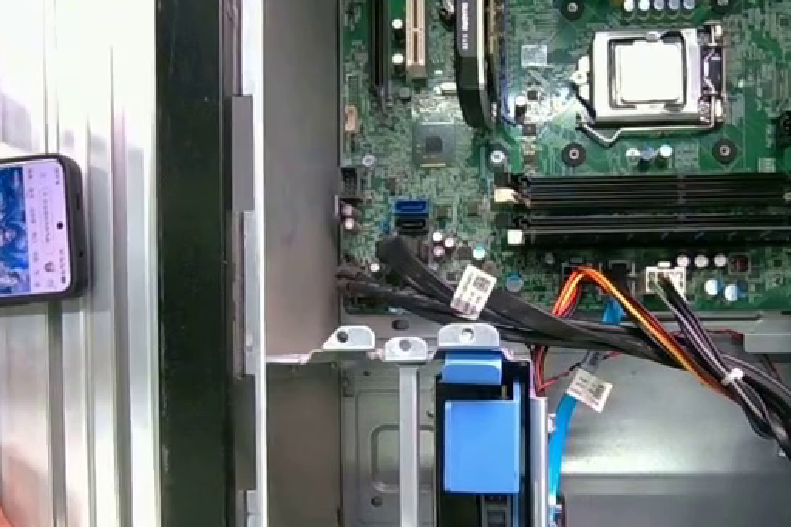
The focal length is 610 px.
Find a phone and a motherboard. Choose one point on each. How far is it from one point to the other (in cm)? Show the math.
Phone: at (34, 261), depth ≈ 33.3 cm
Motherboard: at (543, 125), depth ≈ 30.9 cm
Offset in the image plane ≈ 28.4 cm
Depth offset = 33.3 - 30.9 = 2.4 cm
Distance = sqrt(offset in the image plane^2 + depth offset^2) = sqrt(28.4^2 + 2.4^2) = 28.5 cm
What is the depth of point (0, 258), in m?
0.33
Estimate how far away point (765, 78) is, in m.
0.30
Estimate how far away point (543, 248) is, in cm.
30.7
